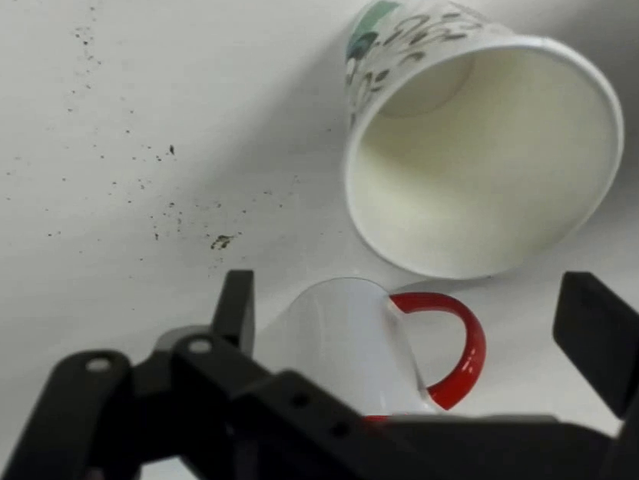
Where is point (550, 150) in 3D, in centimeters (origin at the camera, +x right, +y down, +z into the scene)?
(7.7, -3.0, 19.2)

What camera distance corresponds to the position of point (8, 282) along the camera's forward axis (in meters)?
0.327

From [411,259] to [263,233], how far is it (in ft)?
0.449

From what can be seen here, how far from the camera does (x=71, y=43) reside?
0.248 metres

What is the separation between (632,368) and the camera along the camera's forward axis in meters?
0.128

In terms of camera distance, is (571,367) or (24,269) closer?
(24,269)

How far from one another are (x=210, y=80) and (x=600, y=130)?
0.551 ft

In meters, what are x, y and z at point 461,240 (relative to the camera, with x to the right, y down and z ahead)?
(0.051, 0.000, 0.206)

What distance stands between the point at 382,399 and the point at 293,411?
0.187m

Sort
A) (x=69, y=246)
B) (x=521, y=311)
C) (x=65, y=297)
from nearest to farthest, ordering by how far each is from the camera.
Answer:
1. (x=69, y=246)
2. (x=65, y=297)
3. (x=521, y=311)

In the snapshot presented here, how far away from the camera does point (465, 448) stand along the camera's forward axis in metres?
0.091

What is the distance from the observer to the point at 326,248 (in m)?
0.331

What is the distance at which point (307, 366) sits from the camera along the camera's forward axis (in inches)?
11.99

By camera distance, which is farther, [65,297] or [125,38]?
[65,297]

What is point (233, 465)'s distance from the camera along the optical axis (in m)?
0.100

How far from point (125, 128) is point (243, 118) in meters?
0.058

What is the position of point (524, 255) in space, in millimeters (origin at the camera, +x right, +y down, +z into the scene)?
(72, 6, 201)

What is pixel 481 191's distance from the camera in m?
0.208

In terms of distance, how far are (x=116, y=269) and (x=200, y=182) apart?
0.081 metres

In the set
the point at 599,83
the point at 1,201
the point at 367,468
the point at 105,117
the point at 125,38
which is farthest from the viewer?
the point at 1,201

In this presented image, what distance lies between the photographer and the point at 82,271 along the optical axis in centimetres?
32.7

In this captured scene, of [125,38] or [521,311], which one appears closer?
[125,38]

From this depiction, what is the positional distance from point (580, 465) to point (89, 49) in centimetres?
24.7
